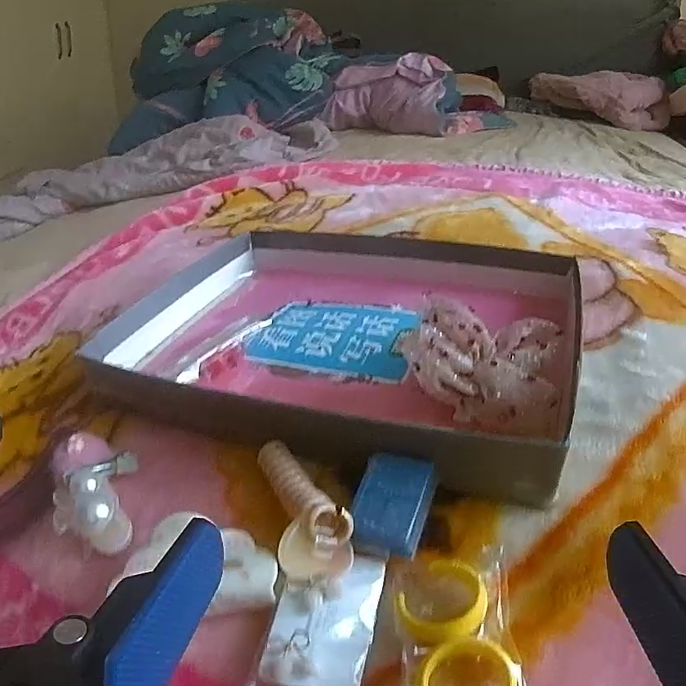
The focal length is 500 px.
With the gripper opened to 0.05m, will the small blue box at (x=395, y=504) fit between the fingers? Yes.
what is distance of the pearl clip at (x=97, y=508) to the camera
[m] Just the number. 0.199
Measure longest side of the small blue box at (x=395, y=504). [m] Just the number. 0.047
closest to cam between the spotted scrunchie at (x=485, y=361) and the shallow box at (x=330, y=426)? shallow box
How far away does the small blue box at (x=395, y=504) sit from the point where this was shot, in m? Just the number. 0.210
